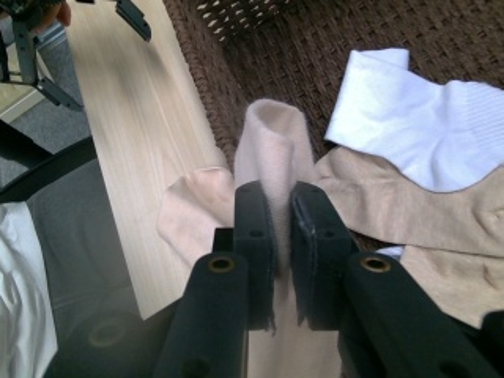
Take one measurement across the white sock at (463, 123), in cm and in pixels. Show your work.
True size ~ 8.5 cm
Opposite edges: (436, 191), (481, 83)
Size in the image = sqrt((481 - 436)**2 + (191 - 83)**2) = 117 px
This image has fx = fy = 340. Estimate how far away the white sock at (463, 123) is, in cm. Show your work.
Distance from the camera = focal length * true size / size in the image = 340 * 8.5 / 117 = 24.7 cm
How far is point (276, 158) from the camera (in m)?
0.105
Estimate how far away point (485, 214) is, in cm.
22.2
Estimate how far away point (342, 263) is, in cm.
7.6
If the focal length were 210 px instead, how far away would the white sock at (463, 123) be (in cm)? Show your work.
Distance from the camera = focal length * true size / size in the image = 210 * 8.5 / 117 = 15.3 cm
